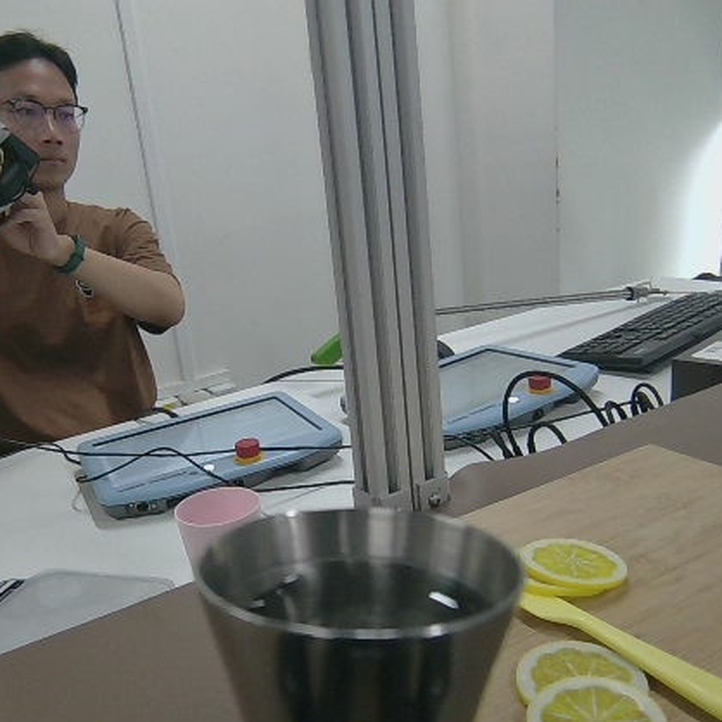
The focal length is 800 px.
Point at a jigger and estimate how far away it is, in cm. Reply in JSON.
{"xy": [335, 579], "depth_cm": 13.2}
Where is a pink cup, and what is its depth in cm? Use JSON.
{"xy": [216, 510], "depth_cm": 72.0}
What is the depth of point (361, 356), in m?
0.532
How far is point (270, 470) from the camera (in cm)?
92.8
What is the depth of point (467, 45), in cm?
241.1
